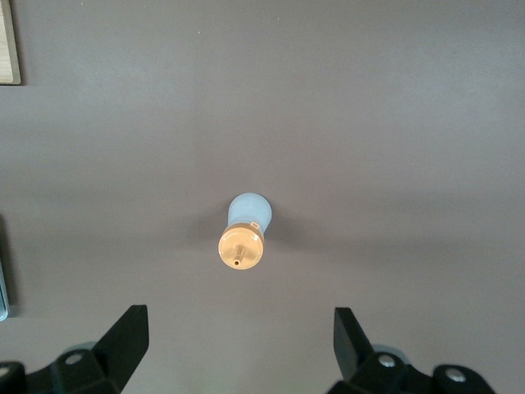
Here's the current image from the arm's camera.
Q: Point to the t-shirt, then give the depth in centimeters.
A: not in the image
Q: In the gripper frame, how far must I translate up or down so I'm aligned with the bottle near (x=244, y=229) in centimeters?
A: 0.1 cm up
